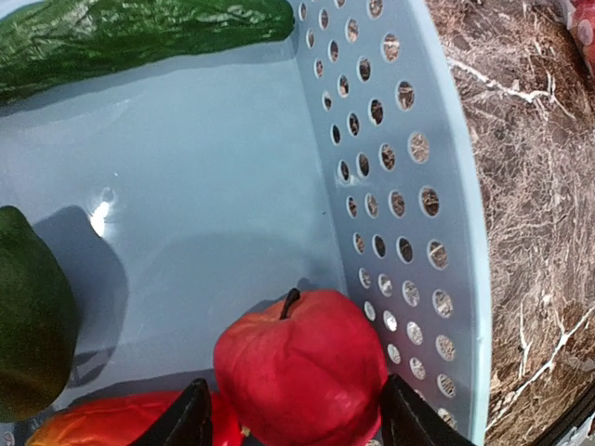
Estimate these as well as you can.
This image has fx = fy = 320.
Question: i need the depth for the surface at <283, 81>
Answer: 13.8 centimetres

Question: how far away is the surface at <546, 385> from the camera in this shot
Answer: 20.1 centimetres

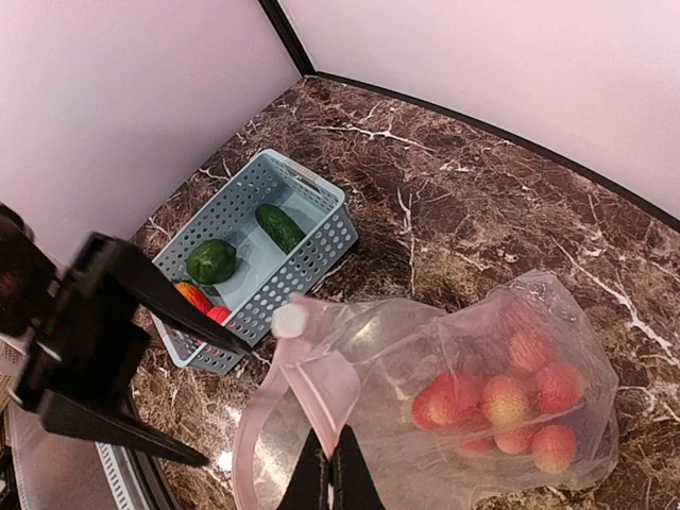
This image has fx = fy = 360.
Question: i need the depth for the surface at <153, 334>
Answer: 56.0 centimetres

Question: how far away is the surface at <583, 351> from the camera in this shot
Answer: 29.9 centimetres

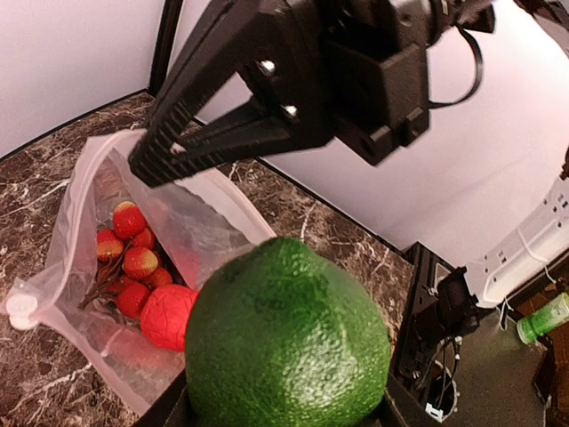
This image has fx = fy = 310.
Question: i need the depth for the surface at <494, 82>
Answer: 38.9 centimetres

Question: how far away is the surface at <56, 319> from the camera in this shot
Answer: 9.7 centimetres

